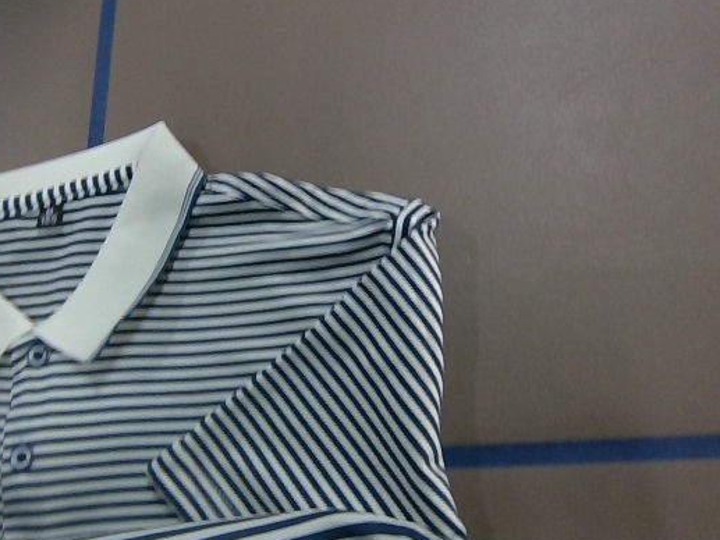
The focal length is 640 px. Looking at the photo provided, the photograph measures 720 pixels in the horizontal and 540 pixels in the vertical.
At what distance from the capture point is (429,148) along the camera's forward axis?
33.2 centimetres

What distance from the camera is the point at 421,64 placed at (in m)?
0.346

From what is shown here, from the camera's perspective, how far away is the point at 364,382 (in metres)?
0.286

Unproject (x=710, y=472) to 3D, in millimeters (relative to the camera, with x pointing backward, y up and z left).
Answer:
(-271, -84, -145)

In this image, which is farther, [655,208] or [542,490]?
[655,208]

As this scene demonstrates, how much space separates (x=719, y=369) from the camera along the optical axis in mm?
282

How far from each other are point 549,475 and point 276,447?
11.9 cm

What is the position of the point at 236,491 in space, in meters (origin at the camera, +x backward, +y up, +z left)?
(-0.286, -0.098, 0.055)

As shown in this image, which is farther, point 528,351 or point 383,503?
point 528,351

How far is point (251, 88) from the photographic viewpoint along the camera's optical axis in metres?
0.359

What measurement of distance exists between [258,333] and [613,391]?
163mm

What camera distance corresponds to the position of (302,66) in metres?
0.358

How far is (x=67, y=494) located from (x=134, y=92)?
22.0 centimetres

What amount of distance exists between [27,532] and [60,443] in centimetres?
4.2

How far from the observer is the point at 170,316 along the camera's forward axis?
12.60 inches

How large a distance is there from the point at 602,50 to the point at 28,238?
32.0 centimetres

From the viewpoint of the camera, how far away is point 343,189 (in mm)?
325

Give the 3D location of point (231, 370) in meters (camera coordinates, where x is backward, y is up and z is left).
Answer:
(-0.306, -0.048, 0.061)

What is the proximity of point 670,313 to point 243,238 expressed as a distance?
0.205m

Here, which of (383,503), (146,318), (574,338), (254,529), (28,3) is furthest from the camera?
(28,3)

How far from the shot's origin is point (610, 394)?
0.935 feet

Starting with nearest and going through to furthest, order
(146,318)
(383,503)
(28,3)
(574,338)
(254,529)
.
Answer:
(254,529), (383,503), (574,338), (146,318), (28,3)

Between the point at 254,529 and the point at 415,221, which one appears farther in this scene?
the point at 415,221
